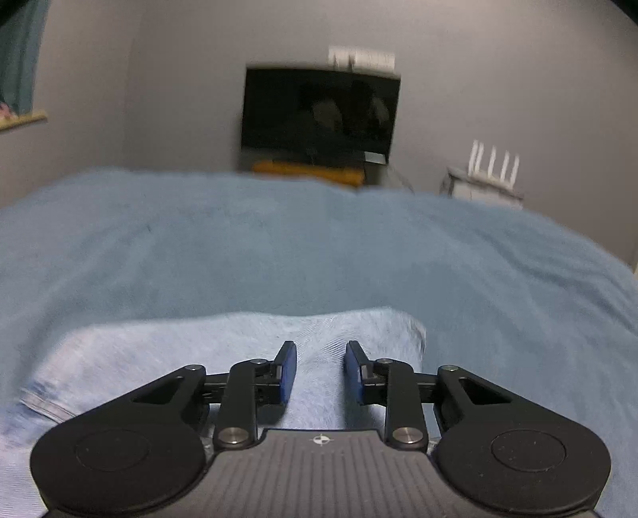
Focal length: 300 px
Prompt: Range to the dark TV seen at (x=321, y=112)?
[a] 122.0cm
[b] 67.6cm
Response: a

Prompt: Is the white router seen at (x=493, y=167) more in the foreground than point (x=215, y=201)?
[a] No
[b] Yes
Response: a

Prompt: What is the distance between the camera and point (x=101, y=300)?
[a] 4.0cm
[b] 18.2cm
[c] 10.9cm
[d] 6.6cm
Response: b

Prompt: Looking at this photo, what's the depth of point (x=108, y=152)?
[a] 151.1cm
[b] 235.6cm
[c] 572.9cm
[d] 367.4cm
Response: a

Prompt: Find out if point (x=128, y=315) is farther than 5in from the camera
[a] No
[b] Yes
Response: b

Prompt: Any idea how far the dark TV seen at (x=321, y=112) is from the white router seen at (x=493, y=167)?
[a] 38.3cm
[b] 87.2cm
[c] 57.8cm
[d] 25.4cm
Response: b

